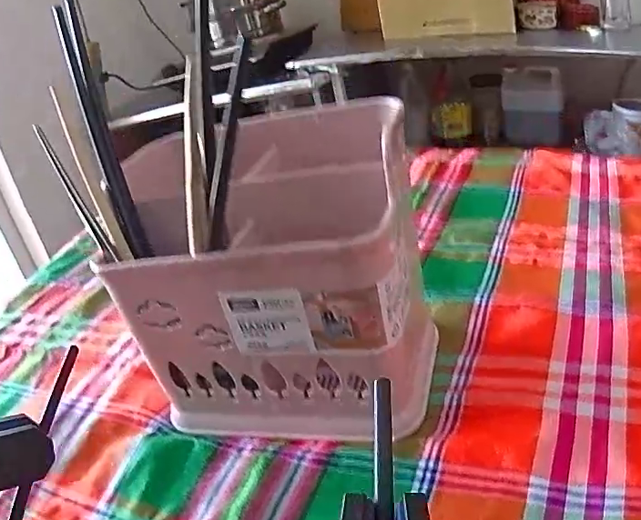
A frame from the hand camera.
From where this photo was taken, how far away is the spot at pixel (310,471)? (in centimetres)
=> 25.2 cm
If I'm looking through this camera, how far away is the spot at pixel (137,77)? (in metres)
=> 1.616 m
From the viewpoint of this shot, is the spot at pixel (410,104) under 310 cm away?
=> yes
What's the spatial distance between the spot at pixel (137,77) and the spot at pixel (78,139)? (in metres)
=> 1.511 m
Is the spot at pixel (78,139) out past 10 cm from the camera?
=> yes
